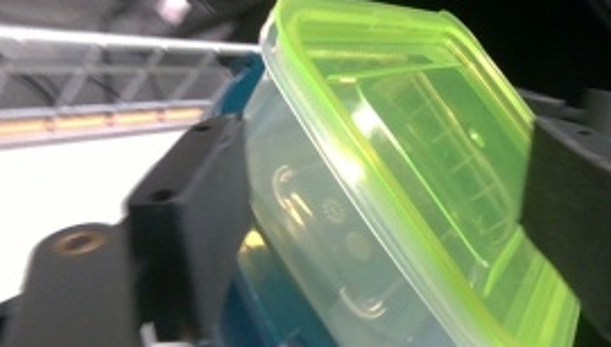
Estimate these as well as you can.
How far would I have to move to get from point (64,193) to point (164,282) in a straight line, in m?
0.353
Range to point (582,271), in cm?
9.0
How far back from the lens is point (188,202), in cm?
8.1
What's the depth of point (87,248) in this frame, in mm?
76
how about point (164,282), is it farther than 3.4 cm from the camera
Yes.
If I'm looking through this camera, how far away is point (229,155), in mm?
99
